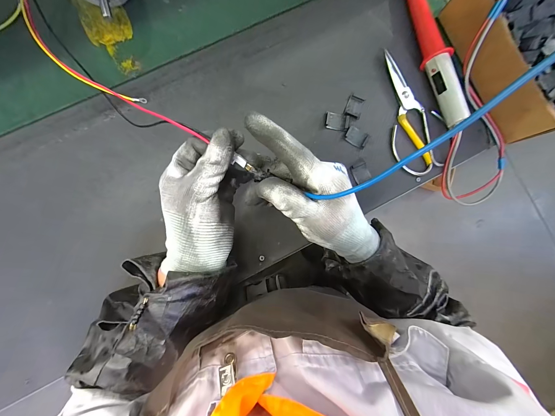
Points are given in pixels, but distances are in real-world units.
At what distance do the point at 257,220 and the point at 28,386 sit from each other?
381 millimetres

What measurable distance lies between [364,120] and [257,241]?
0.820ft

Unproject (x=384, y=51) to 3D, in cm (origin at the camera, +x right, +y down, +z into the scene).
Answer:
(17.0, -24.7, 37.4)

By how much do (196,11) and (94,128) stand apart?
238mm

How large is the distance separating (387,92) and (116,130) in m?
0.42

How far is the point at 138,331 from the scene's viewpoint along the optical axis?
22.8 centimetres

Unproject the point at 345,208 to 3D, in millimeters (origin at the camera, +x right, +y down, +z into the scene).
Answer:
(60, 1, 207)

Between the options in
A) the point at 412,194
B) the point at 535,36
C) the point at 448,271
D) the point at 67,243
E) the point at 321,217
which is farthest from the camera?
the point at 412,194

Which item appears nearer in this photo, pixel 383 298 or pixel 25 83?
pixel 383 298

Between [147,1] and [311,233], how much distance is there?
0.45 m

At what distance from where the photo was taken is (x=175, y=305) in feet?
0.72

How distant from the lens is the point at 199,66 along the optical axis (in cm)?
36.6

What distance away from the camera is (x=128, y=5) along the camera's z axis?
14.51 inches

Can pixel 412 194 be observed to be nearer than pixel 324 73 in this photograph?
No

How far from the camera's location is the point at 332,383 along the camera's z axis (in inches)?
6.83

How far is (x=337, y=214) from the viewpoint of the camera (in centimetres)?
20.6

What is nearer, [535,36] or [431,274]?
[431,274]

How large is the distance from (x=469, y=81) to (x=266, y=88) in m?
0.31

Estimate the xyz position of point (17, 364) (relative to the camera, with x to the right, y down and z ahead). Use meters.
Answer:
(-0.364, 0.219, 0.333)

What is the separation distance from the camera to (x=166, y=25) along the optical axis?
1.209 feet

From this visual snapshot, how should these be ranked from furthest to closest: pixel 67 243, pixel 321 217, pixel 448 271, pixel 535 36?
pixel 448 271, pixel 535 36, pixel 67 243, pixel 321 217

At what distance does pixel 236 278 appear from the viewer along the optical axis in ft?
1.14

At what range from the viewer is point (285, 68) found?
0.37 metres
